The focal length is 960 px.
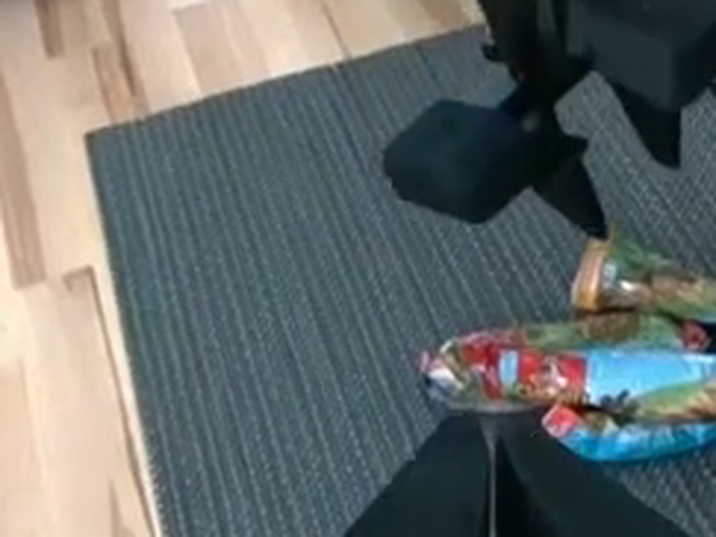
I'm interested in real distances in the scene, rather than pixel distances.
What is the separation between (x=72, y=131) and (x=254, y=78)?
0.116m

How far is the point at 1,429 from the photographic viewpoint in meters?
0.466

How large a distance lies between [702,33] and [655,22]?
0.017 meters

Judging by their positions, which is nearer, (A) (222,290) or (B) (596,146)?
(A) (222,290)

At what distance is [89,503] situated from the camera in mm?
437

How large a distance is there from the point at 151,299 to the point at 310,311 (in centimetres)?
8.5

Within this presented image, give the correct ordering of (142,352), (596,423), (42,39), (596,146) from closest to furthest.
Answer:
1. (596,423)
2. (142,352)
3. (596,146)
4. (42,39)

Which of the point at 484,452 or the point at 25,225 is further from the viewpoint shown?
the point at 25,225

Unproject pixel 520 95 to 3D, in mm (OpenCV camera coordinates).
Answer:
(66, -70, 388)

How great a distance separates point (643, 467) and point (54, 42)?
46.3cm

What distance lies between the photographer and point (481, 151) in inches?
14.50

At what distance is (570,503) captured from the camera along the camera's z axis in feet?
0.265

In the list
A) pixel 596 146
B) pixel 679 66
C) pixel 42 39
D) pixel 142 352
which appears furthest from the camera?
pixel 42 39

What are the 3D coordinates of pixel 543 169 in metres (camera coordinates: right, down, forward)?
(0.075, -0.040, 0.383)

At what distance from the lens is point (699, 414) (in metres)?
0.392

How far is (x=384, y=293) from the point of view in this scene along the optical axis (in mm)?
491

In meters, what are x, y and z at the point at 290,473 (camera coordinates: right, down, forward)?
(-0.031, 0.094, 0.435)

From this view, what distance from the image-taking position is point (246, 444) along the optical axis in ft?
1.464

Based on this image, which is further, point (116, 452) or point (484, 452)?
point (116, 452)

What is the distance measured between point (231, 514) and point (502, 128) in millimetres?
206

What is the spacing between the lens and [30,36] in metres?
0.648

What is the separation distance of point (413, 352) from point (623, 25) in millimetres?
194

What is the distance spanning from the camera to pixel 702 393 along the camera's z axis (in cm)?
39.2
